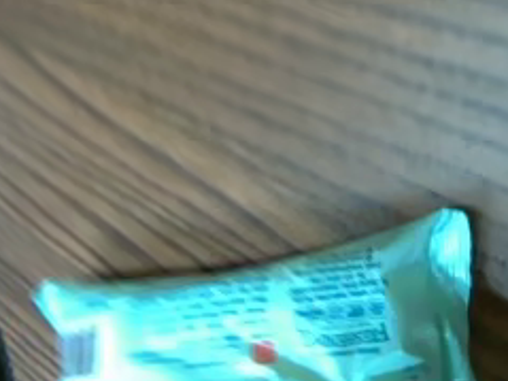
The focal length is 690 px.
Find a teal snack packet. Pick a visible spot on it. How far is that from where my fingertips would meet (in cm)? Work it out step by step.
Where the fingertips would meet: at (338, 365), depth: about 9.5 cm
Teal snack packet: at (268, 379), depth: about 15.7 cm
Ahead = object depth - fingertip depth = 15.7 - 9.5 = 6.2 cm
Right of the fingertips: about -1.6 cm
Down from the fingertips: about 2.6 cm
Straight-line distance = sqrt(ahead^2 + right^2 + down^2) = sqrt(6.2^2 + (-1.6)^2 + 2.6^2) = 6.9 cm
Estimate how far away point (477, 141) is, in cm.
16.9
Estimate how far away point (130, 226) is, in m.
0.214
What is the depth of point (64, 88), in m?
0.224
